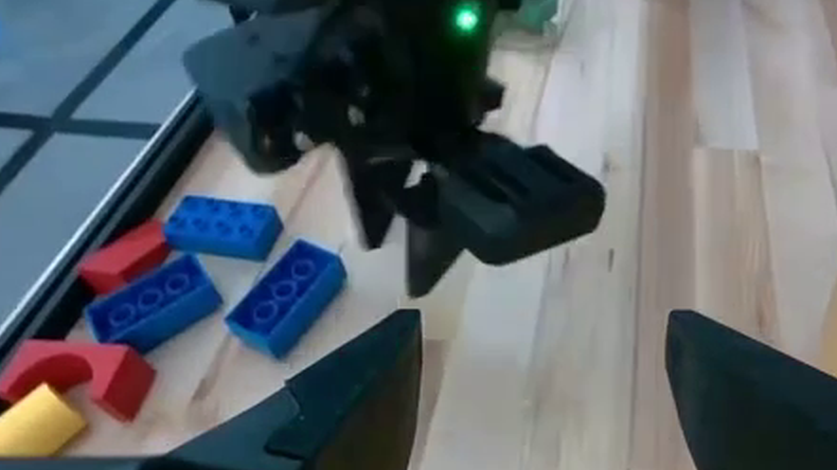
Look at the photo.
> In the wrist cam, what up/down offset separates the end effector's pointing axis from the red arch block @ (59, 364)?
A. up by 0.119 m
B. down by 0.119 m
B.
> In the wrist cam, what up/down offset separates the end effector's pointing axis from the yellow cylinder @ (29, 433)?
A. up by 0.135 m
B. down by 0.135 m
B.
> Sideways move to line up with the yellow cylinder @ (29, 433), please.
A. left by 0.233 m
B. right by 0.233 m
A.
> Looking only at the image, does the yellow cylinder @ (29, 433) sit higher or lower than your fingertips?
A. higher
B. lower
B.
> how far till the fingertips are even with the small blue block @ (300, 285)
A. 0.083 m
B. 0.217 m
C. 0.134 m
B.
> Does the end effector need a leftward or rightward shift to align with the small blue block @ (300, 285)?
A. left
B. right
A.
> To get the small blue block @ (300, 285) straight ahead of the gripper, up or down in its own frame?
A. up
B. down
B.
